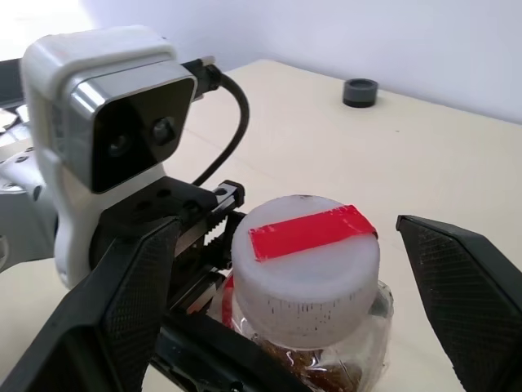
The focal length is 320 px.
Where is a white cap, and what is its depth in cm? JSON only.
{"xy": [305, 298], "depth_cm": 8.2}
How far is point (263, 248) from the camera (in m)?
0.092
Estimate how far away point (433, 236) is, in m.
0.083
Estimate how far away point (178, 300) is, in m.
0.131
